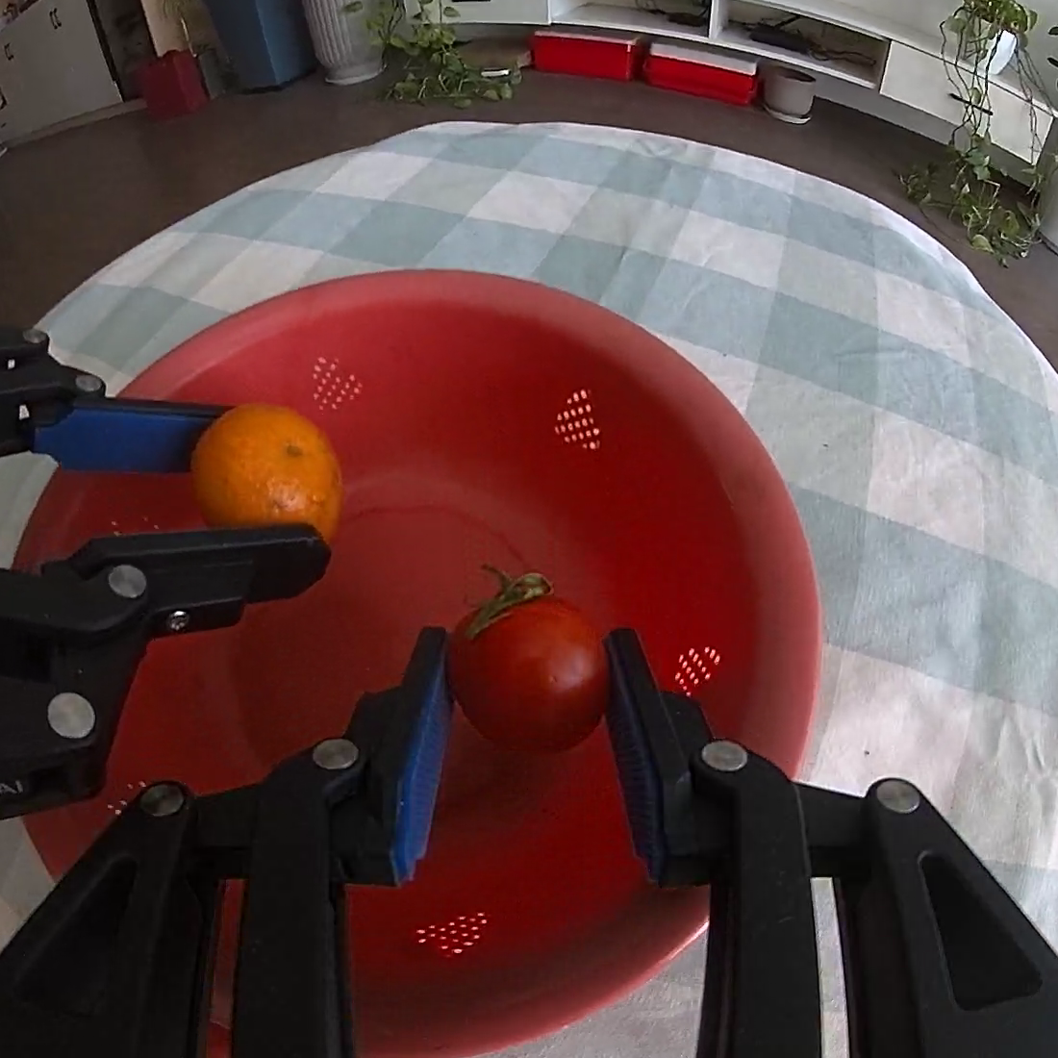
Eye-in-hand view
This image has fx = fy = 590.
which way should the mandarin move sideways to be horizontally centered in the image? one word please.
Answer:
right
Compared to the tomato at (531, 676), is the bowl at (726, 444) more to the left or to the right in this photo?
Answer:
right
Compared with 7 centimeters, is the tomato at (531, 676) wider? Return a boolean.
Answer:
false
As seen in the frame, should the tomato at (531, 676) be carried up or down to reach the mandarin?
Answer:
up
